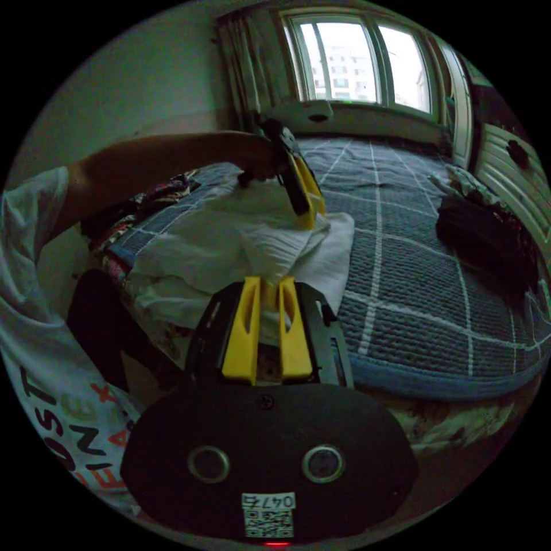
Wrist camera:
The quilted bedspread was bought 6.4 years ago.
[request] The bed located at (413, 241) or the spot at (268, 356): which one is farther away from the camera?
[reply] bed located at (413, 241)
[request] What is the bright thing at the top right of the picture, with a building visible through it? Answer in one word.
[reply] Window
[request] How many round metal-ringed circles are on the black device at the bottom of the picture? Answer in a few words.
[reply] Two circles
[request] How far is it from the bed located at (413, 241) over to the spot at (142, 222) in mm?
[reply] 956
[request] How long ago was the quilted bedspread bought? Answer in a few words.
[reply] 6.4 years ago
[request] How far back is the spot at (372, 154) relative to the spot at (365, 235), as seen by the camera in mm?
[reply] 465
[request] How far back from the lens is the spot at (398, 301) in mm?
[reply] 199
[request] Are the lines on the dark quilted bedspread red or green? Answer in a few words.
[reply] Neither, the lines are white
